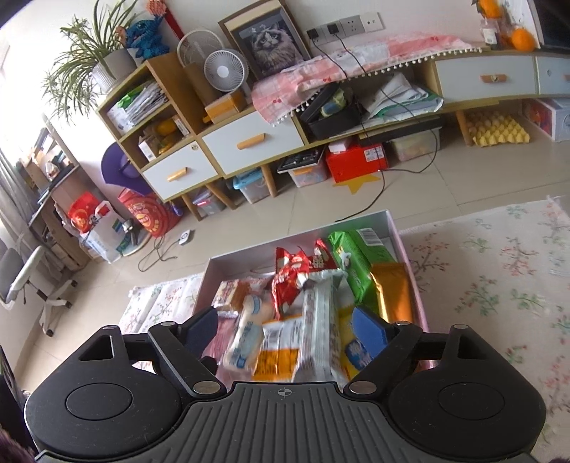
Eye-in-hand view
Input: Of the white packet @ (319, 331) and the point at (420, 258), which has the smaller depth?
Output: The white packet @ (319, 331), by the look of it.
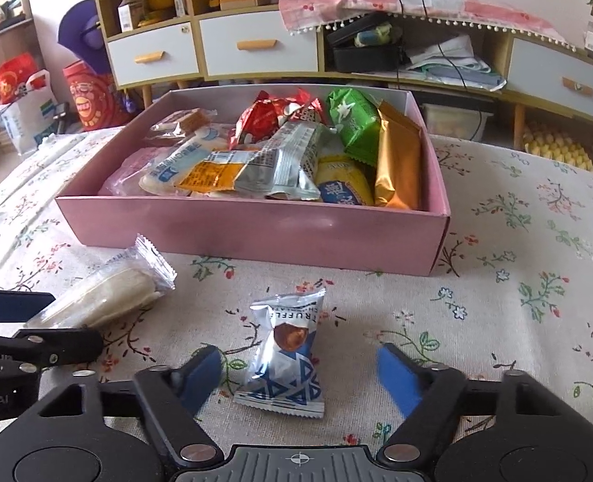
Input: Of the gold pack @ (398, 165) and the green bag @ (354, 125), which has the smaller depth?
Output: The gold pack, by the look of it.
